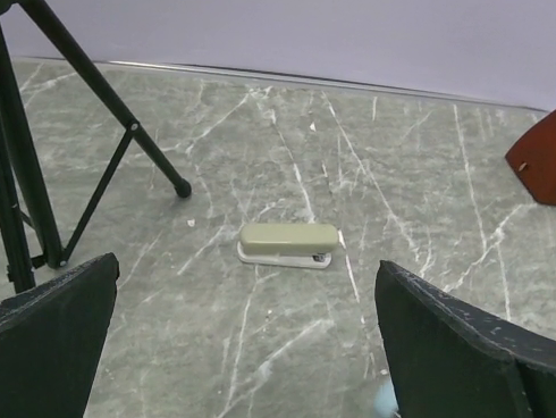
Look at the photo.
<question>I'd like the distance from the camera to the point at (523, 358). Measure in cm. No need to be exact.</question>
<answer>7 cm</answer>
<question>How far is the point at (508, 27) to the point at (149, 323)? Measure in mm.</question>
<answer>695 mm</answer>
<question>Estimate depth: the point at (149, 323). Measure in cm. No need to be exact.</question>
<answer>42 cm</answer>
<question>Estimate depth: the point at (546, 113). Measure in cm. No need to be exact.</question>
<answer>84 cm</answer>
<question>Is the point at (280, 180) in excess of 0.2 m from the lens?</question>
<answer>yes</answer>
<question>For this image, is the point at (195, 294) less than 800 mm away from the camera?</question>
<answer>yes</answer>
